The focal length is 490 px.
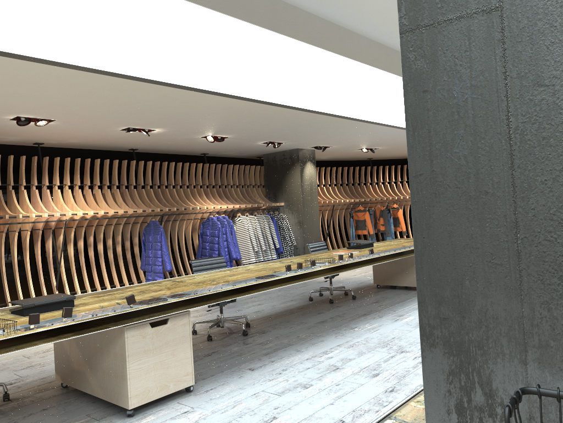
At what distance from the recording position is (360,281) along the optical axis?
8.87 meters

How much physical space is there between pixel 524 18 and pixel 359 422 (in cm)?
278

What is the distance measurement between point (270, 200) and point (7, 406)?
843 centimetres

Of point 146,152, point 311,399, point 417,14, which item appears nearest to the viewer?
point 417,14

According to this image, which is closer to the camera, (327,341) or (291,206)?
(327,341)

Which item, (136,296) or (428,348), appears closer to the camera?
(428,348)

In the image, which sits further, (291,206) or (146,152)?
(291,206)

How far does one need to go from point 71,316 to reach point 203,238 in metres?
6.97

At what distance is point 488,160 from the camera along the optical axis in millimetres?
916

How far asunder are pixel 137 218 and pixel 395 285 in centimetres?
493

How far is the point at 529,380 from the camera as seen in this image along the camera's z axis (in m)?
0.88

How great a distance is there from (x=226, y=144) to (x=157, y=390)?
22.4 ft

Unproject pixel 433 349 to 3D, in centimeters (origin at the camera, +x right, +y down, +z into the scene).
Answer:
(31, 30, 100)

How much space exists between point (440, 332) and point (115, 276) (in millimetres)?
8634

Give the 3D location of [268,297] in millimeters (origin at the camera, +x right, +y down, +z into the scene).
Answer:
(-216, 1505, 7815)

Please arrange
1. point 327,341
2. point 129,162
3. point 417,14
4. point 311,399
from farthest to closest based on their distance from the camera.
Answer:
point 129,162 → point 327,341 → point 311,399 → point 417,14

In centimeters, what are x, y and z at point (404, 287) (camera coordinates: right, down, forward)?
(201, 137, 793)

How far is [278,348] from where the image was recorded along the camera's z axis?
484cm

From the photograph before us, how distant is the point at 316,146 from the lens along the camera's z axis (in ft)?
36.2

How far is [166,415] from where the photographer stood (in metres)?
3.37

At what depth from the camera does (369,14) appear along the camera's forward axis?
3623mm

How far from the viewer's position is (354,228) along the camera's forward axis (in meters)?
13.7

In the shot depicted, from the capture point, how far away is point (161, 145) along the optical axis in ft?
30.9
